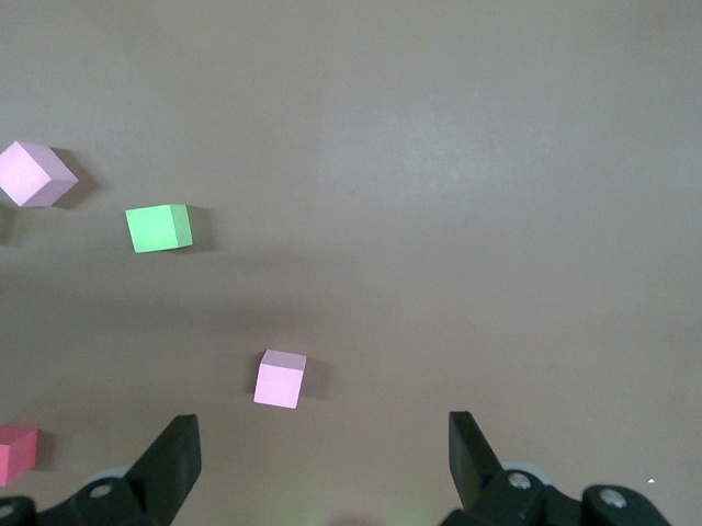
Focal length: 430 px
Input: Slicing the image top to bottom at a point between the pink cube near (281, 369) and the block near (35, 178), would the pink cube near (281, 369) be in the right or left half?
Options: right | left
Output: right
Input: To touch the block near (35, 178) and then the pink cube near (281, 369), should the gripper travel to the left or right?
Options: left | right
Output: right
